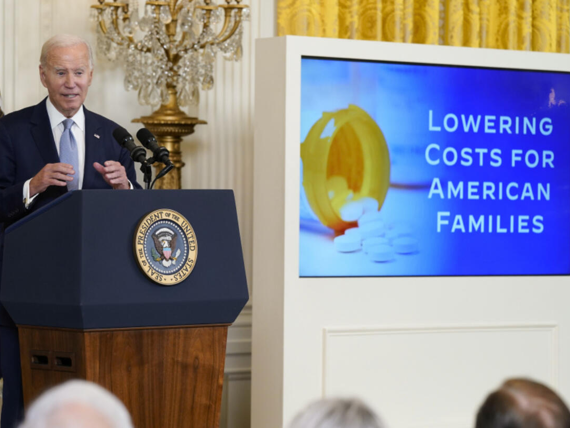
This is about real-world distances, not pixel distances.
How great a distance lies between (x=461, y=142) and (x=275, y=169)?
3.12 feet

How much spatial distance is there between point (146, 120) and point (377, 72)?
1.08 meters

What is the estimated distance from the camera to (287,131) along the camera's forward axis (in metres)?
6.72

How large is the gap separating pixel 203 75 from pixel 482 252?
1.48 meters

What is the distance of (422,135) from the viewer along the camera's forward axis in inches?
282

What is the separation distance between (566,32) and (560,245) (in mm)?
1754

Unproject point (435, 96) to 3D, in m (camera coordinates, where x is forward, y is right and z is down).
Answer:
(7.20, 0.66, -0.52)

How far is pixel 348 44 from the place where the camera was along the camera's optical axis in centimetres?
689

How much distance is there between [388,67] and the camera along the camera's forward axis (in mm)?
7054

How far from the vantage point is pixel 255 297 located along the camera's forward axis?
717 centimetres

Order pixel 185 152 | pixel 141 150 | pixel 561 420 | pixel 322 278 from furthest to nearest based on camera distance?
pixel 185 152 → pixel 322 278 → pixel 141 150 → pixel 561 420

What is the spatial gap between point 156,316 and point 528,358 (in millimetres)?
3794

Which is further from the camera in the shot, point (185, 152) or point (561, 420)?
point (185, 152)

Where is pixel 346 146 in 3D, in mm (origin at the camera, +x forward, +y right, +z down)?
(6972, 264, -289)

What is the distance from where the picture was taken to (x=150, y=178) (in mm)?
4106

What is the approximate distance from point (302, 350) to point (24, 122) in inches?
93.5

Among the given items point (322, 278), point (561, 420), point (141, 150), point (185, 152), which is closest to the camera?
point (561, 420)

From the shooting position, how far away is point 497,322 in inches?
287

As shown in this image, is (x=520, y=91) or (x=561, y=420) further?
(x=520, y=91)

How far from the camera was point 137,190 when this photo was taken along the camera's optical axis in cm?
390

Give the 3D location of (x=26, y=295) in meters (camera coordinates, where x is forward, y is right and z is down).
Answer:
(3.98, -0.63, 0.20)

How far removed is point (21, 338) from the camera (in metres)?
4.09

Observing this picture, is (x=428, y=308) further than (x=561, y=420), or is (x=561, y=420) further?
(x=428, y=308)
